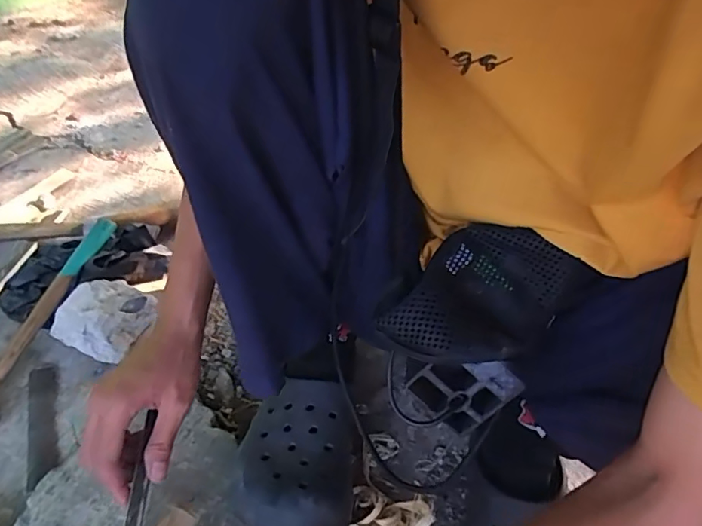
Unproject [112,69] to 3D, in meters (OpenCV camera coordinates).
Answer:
(-0.511, -0.415, 1.086)

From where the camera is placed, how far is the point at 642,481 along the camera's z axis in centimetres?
27.4

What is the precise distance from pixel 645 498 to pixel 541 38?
0.242 metres

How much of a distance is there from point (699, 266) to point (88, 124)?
101.0 cm

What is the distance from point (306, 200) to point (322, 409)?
0.253m

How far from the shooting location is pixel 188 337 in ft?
1.551

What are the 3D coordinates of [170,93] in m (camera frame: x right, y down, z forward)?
(-0.093, -0.087, 0.259)

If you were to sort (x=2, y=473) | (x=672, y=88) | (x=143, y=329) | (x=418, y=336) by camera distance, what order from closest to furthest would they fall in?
(x=672, y=88)
(x=418, y=336)
(x=2, y=473)
(x=143, y=329)

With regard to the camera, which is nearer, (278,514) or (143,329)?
(278,514)

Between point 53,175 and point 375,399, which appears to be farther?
point 53,175

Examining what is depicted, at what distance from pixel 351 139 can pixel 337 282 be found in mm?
158

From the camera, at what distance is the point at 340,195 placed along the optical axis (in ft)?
1.154

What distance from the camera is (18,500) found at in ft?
1.675

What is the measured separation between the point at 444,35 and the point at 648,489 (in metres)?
0.265

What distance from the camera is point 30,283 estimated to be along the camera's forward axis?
659 millimetres

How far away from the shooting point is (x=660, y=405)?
0.272 m

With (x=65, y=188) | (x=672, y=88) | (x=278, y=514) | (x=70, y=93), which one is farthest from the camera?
(x=70, y=93)

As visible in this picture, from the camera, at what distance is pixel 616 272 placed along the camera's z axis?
31.0cm

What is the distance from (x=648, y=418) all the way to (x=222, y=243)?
0.903 feet

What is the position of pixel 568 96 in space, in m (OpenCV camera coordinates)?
(0.108, -0.083, 0.250)

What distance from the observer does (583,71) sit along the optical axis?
0.235 meters

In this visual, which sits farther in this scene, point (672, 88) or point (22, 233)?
point (22, 233)

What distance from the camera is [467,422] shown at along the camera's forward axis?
0.334 m
